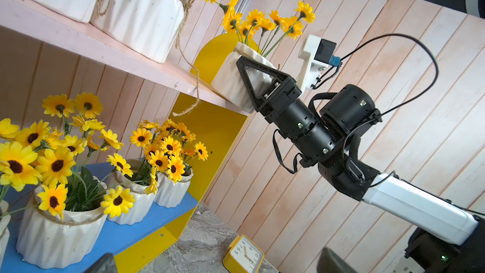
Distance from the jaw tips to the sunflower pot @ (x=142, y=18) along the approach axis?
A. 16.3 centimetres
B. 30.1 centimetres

A. 16.3 centimetres

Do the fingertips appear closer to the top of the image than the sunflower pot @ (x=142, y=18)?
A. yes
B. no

B. no

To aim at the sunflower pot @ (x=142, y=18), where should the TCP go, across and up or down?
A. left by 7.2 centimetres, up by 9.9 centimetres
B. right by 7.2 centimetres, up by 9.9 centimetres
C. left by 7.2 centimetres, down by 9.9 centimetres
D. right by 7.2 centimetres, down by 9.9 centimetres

A. left by 7.2 centimetres, up by 9.9 centimetres

